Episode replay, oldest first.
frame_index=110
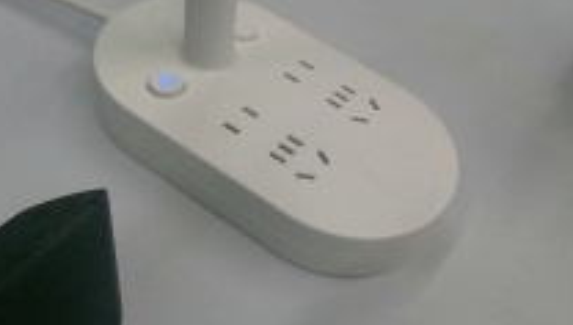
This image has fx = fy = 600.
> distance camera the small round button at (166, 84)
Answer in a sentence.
The estimated depth of the small round button at (166, 84) from the camera is 10.4 inches.
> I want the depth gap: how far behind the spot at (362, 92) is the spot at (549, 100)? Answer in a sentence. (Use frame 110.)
Compared with the spot at (362, 92), the spot at (549, 100) is farther from the lens by 2.6 inches.
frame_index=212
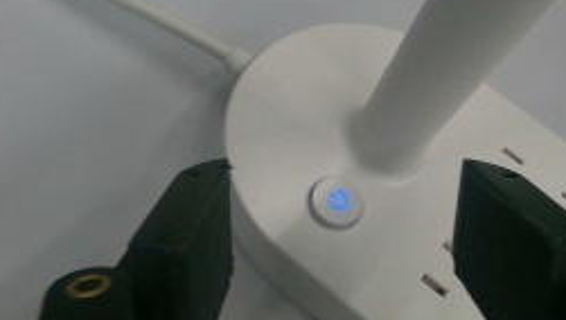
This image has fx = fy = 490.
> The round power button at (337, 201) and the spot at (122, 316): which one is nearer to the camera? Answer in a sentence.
Depth-wise, of the round power button at (337, 201) and the spot at (122, 316), the nearer is the spot at (122, 316).
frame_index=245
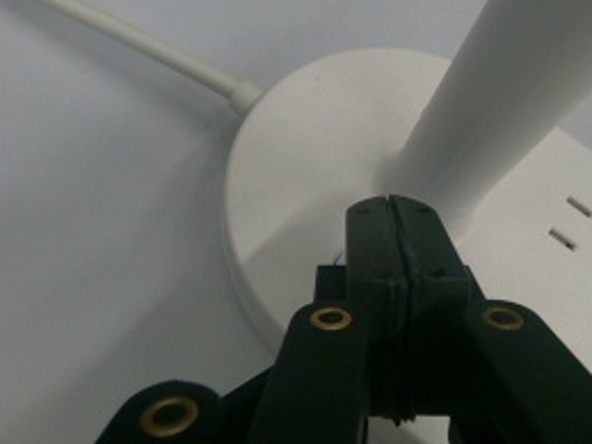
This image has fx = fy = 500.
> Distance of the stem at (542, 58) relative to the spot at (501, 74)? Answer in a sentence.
The distance from the spot at (501, 74) to the stem at (542, 58) is 0.3 inches.
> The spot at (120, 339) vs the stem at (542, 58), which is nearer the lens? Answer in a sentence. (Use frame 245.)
Out of the spot at (120, 339) and the stem at (542, 58), closest to the camera is the stem at (542, 58).
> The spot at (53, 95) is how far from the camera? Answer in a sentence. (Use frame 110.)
From where the picture was taken, the spot at (53, 95) is about 11.7 inches away.
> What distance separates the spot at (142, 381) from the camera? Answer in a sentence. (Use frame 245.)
The depth of the spot at (142, 381) is 5.2 inches.
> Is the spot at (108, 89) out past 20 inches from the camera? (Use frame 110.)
no
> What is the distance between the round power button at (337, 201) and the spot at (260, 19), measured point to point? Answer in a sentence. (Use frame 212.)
The straight-line distance between the round power button at (337, 201) and the spot at (260, 19) is 4.1 inches.
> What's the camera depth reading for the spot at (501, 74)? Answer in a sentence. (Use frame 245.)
Measured from the camera, the spot at (501, 74) is 3.0 inches away.
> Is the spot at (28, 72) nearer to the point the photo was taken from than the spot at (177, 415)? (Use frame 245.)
no
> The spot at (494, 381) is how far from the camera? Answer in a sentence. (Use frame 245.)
The scene depth at the spot at (494, 381) is 2.4 inches.
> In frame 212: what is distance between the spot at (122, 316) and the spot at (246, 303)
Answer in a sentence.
Going straight from the spot at (122, 316) to the spot at (246, 303) covers 3.9 inches.
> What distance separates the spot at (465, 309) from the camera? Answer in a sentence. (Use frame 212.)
The estimated depth of the spot at (465, 309) from the camera is 5.3 inches.
